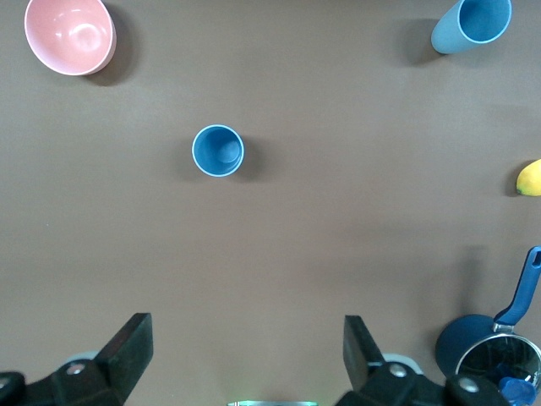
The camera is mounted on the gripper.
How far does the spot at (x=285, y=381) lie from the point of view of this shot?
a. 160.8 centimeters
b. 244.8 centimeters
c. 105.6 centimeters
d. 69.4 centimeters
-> d
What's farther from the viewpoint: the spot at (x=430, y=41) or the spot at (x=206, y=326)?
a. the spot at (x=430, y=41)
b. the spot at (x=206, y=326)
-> b
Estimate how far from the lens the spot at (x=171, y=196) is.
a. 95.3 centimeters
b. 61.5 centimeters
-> b
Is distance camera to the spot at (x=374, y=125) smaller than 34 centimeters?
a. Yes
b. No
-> b
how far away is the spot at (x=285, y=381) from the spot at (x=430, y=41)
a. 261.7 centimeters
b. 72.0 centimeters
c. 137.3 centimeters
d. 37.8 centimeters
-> b
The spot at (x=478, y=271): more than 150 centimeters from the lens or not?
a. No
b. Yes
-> a
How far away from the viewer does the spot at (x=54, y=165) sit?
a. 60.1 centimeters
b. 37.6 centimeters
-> a
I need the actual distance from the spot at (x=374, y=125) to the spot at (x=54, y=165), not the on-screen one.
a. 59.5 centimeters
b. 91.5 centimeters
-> a
